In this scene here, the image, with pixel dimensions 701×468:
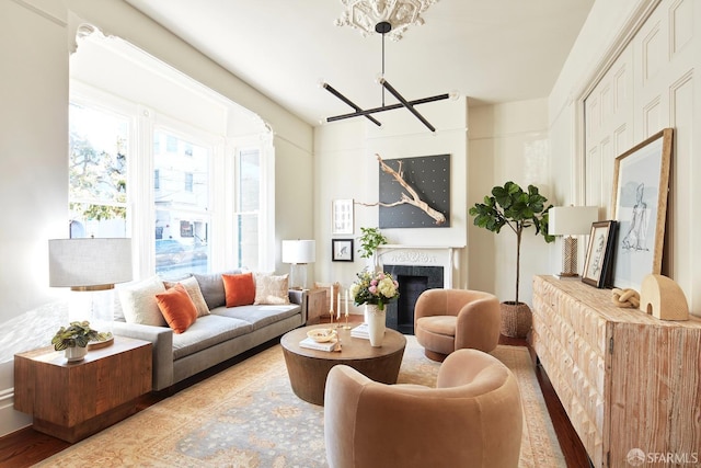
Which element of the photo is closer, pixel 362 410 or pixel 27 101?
pixel 362 410

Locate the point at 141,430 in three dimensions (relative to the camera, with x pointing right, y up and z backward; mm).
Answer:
(-1355, -1273, -2322)

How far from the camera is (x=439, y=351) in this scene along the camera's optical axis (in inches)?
137

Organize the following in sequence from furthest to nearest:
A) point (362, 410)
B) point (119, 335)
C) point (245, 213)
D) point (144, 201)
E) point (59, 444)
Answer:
point (245, 213) > point (144, 201) > point (119, 335) > point (59, 444) > point (362, 410)

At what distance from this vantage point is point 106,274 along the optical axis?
242 centimetres

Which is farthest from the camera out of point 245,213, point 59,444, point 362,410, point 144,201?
point 245,213

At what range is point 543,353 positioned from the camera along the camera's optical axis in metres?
2.91

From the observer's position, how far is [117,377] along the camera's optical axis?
2.37 meters

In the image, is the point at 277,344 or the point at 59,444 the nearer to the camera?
the point at 59,444

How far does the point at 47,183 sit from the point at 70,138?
1187 mm

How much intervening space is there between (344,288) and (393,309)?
1.13m

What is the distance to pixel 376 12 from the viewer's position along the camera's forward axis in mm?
2977

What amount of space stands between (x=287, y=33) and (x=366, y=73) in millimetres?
1163

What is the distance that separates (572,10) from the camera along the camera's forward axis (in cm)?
306

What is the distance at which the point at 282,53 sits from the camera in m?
3.79

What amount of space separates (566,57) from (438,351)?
3.40m

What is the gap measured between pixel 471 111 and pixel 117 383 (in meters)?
5.31

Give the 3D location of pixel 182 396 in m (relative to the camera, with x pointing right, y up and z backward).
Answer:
(-1.33, -1.28, -2.82)

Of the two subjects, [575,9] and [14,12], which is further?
[575,9]

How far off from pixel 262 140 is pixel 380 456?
469cm

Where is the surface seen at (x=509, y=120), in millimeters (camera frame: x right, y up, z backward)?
(2284, 1633, -5125)

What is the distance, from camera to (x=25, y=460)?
200cm

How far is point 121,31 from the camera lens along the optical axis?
9.77 feet
